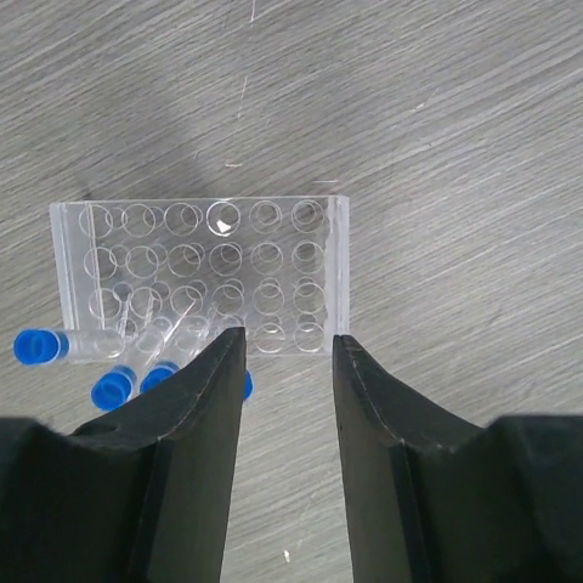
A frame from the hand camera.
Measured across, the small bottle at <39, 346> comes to 1.2 cm.
